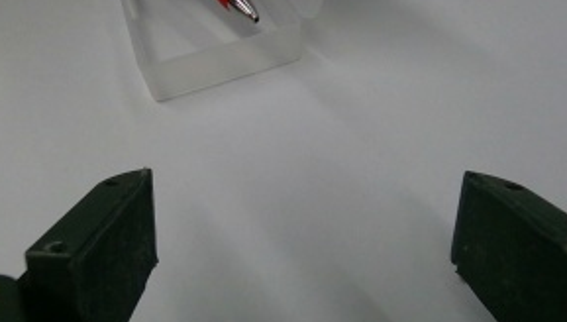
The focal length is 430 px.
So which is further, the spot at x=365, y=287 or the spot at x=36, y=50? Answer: spot at x=36, y=50
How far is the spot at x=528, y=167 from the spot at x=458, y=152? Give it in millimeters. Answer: 23
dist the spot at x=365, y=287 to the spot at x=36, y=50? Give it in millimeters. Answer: 196
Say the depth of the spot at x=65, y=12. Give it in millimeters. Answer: 230
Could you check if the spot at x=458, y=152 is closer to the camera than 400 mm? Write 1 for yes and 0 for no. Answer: 1
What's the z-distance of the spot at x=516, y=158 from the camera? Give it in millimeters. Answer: 153
